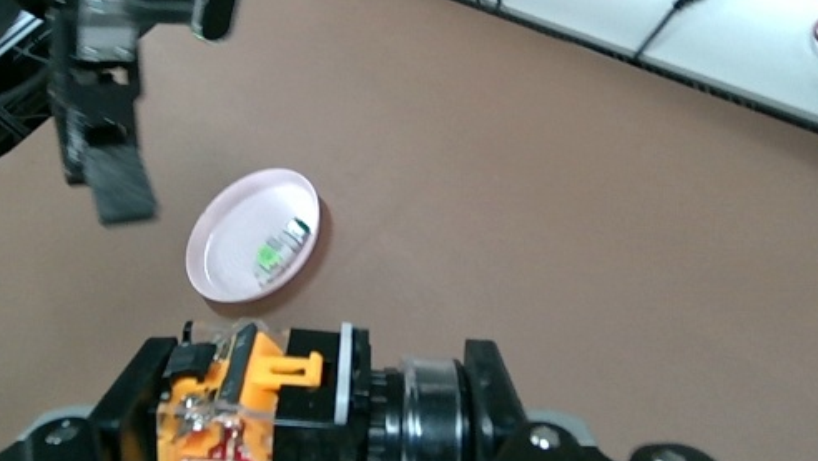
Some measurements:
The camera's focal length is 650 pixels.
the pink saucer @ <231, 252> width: 7.3 inches
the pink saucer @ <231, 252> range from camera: 31.4 inches
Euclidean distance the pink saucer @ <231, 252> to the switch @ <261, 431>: 27.3 inches
